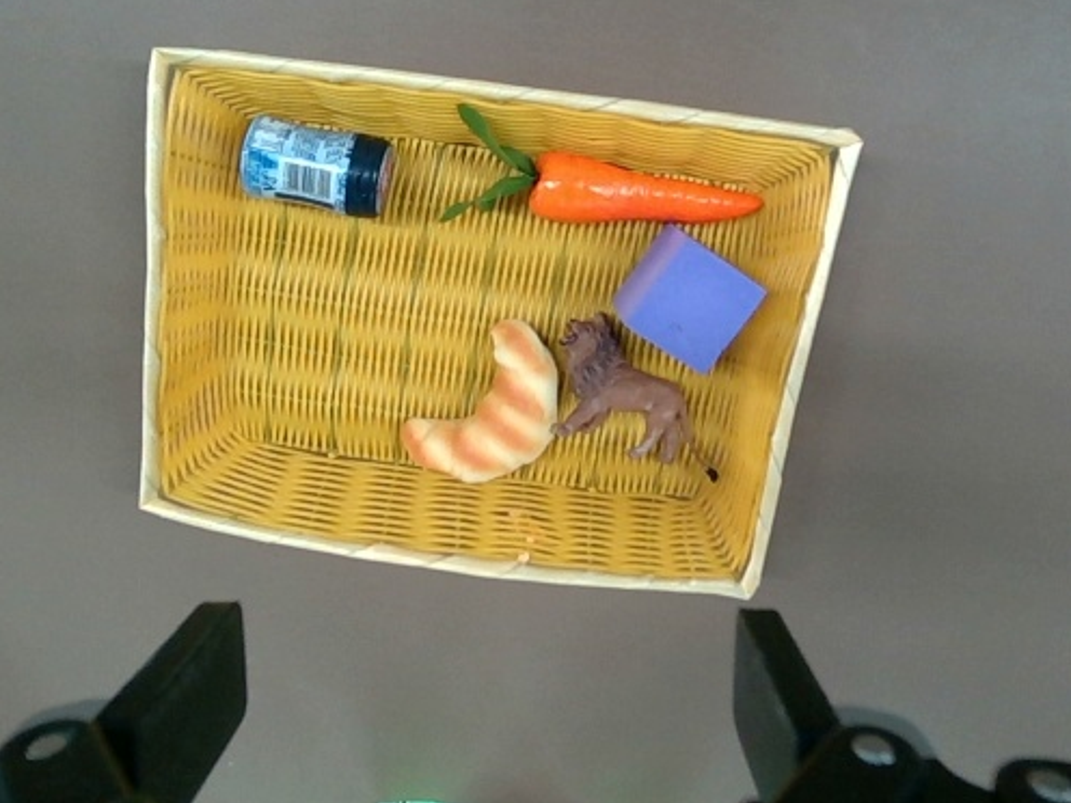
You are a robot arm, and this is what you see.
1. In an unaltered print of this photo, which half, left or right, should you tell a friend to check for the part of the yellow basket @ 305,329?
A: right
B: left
B
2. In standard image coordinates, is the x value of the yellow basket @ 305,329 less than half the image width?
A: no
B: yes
B
